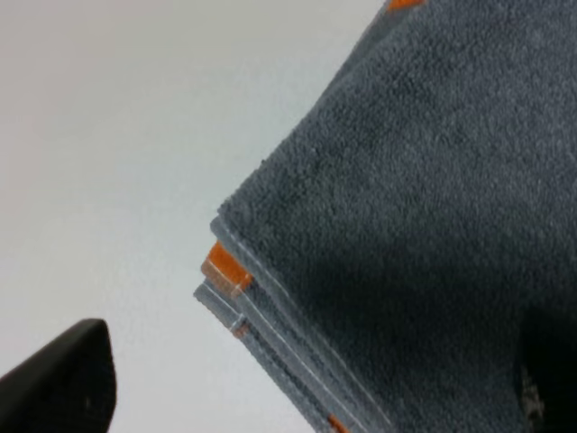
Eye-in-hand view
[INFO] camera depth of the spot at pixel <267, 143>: 20 cm
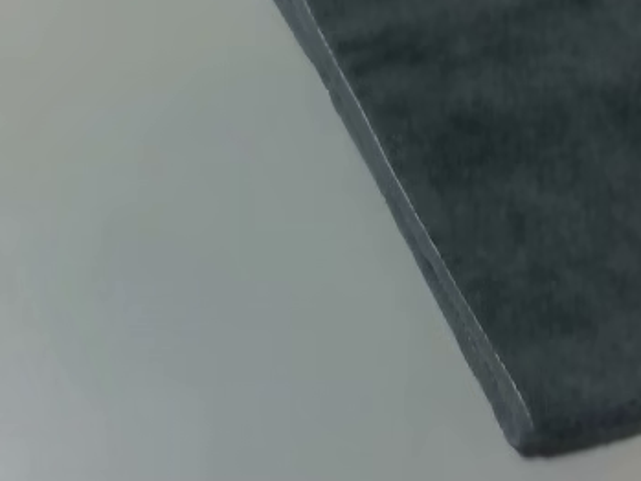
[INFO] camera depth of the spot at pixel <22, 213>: 39 cm
